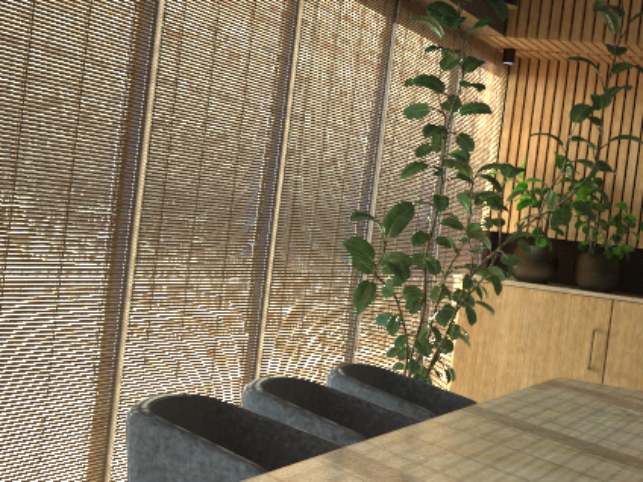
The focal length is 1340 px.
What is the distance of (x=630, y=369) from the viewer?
1007 centimetres

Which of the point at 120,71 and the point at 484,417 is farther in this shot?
the point at 120,71

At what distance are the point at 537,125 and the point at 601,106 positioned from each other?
286 centimetres

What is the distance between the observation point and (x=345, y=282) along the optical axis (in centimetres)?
821

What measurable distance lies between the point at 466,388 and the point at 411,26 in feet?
10.3

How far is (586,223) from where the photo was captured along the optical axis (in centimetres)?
1058

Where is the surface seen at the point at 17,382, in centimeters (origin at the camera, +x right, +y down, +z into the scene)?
(-116, 54, 509)

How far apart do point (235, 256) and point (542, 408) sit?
72.5 inches

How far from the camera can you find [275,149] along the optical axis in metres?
7.02

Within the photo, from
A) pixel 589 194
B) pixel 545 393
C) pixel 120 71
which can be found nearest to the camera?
pixel 120 71

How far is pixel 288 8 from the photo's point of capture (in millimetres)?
6973

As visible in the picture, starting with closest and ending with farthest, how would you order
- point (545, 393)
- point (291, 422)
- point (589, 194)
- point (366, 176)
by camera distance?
point (291, 422), point (545, 393), point (366, 176), point (589, 194)

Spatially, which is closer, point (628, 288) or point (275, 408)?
point (275, 408)

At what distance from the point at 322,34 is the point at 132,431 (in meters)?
3.58

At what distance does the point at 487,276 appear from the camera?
896cm

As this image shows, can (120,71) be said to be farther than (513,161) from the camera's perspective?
No

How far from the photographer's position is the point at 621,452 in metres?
4.72

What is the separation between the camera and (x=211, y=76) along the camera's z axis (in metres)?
6.26

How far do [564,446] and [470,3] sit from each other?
4.95 meters

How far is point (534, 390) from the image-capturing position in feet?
20.6

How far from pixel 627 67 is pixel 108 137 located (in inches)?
150

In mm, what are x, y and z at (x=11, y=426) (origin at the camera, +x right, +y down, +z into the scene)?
(-1183, 709, 5082)

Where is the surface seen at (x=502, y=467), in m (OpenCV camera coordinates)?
(0.55, 0.69, 4.12)
